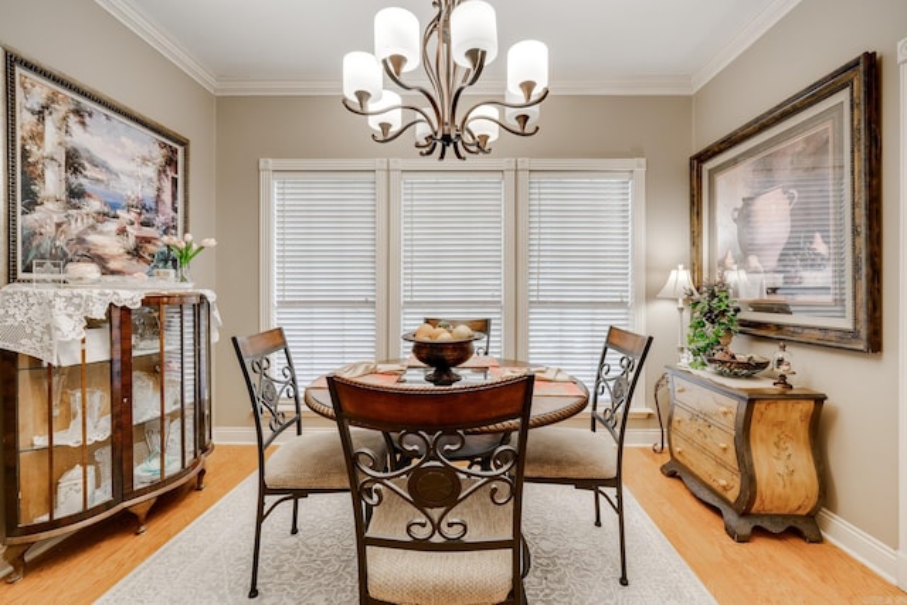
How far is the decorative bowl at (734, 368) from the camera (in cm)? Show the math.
Opposite edges: (706, 363), (770, 365)
True size ≈ 35.2 cm
Apparent size = √((770 − 706)² + (365 − 363)²) = 64 px
Focal length ≈ 420 px
Depth = focal length × true size / apparent size = 420 × 35.2 / 64 = 231.0 cm
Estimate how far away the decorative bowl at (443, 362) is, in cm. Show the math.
Opposite edges: (403, 338), (474, 338)
True size ≈ 28.4 cm
Apparent size = 474 − 403 = 71 px
Depth = focal length × true size / apparent size = 420 × 28.4 / 71 = 168.0 cm
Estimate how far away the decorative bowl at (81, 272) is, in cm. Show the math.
Opposite edges: (64, 271), (101, 271)
True size ≈ 17.2 cm
Apparent size = 101 − 64 = 37 px
Depth = focal length × true size / apparent size = 420 × 17.2 / 37 = 195.2 cm
